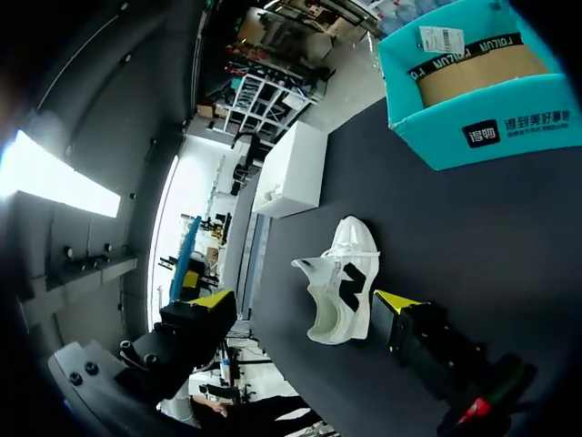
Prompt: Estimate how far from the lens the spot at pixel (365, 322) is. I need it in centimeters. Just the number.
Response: 35.2

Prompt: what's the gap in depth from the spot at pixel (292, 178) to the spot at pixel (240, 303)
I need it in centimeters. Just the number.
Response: 75.1

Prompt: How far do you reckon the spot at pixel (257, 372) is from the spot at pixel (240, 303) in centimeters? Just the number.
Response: 260.7

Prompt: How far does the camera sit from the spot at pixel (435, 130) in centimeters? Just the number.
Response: 19.3

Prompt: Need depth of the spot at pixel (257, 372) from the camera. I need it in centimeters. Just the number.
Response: 272.7

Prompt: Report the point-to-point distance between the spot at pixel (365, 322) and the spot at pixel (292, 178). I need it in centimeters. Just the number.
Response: 46.4

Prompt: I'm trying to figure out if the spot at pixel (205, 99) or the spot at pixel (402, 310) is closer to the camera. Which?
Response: spot at pixel (402, 310)

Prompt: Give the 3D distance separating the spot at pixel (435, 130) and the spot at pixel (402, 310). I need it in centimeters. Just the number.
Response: 24.6

